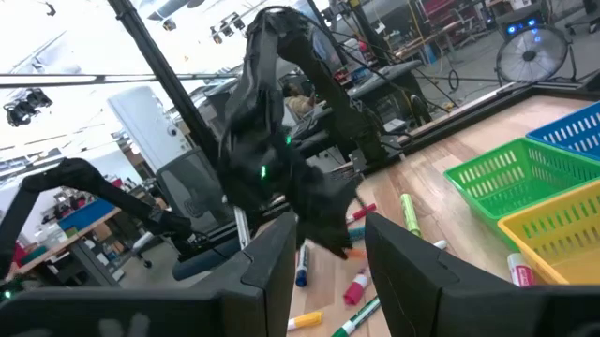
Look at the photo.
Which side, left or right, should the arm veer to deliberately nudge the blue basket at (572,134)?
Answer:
right
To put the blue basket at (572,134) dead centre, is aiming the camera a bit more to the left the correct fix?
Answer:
no
